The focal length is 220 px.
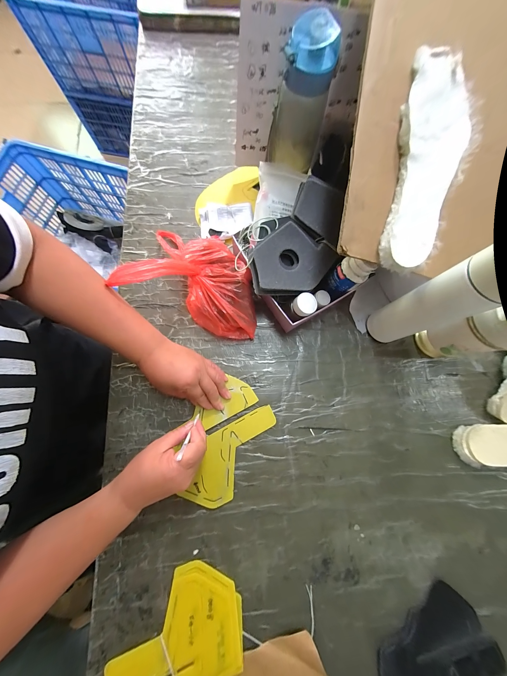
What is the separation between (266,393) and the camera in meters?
0.394

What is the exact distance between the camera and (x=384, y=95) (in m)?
0.274

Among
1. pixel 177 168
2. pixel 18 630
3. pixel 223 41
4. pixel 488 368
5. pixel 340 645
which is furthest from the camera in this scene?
pixel 223 41

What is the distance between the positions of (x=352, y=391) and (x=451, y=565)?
284mm

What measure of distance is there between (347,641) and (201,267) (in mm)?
600

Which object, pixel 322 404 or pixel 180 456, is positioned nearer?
pixel 180 456

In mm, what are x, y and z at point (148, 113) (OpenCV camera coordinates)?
(-251, -535, 521)

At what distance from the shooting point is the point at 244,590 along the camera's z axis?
1.060ft

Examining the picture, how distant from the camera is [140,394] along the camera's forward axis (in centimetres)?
38.0

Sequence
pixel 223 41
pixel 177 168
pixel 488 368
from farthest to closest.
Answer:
pixel 223 41 → pixel 177 168 → pixel 488 368

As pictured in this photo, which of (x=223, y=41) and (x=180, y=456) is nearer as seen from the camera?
(x=180, y=456)

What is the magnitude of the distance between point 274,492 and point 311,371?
21.0 cm

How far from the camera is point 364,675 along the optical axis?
0.302m

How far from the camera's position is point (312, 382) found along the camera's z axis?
1.319 feet

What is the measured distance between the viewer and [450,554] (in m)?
0.339

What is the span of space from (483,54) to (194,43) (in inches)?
26.05

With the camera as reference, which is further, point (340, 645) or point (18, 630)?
point (340, 645)

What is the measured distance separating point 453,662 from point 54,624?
0.855 m

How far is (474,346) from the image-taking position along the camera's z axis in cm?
33.3

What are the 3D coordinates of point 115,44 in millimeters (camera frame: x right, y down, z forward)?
(-589, -1253, 934)

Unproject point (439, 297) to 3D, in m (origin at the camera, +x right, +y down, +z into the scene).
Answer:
(0.233, -0.051, 0.274)

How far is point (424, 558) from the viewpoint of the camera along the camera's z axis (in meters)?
0.338

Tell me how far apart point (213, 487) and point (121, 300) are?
320 millimetres
